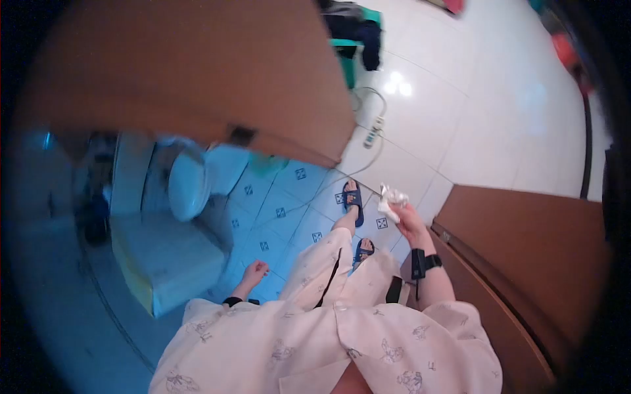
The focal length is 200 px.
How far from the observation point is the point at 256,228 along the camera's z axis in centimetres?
138.6

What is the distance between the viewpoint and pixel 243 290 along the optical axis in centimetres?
49.8

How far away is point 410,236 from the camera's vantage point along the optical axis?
467 mm

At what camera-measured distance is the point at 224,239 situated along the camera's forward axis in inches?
58.45

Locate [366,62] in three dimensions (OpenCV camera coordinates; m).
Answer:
(0.259, -0.610, 0.755)

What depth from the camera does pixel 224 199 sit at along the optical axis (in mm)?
1460

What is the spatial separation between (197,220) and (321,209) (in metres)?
1.08

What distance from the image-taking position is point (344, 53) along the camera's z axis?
32.02 inches

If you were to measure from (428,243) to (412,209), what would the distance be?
9.9 cm

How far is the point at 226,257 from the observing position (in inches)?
56.59

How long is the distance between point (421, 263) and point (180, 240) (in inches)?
72.00

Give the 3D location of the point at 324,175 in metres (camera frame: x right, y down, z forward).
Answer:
(0.088, -0.120, 1.218)

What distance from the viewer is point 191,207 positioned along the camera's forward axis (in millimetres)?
1220

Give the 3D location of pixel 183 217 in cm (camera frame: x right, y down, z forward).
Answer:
(-97.4, 17.2, 132.7)

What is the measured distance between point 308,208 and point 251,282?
2.557ft

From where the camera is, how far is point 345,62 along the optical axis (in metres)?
0.91
